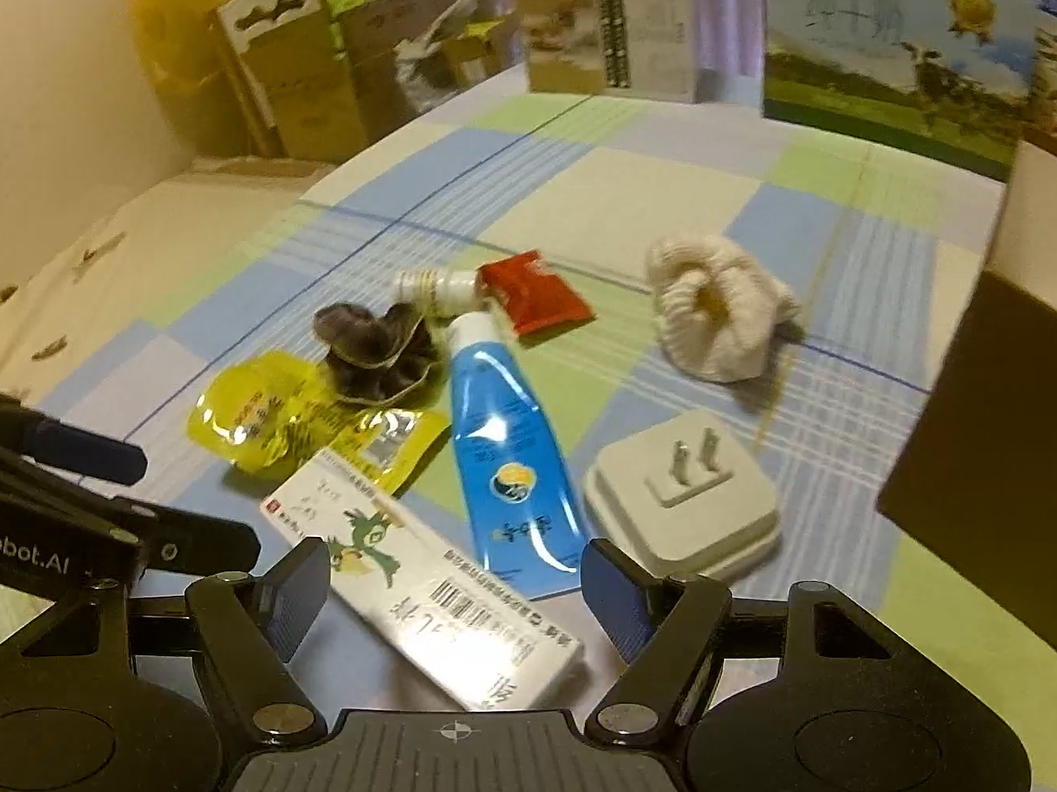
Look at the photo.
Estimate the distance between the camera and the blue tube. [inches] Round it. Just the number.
10
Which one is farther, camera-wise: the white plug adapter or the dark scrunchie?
dark scrunchie
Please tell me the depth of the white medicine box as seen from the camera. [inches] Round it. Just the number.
7
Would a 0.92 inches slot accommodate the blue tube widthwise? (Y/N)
N
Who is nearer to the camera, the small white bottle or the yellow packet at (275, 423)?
yellow packet
